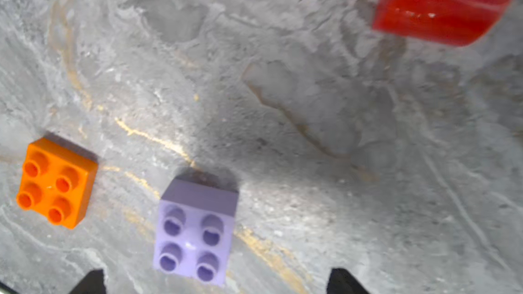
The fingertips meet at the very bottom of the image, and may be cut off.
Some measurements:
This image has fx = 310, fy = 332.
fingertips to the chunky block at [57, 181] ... 91 millimetres.
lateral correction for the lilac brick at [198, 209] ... 10 millimetres to the left.
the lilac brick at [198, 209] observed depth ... 126 millimetres.
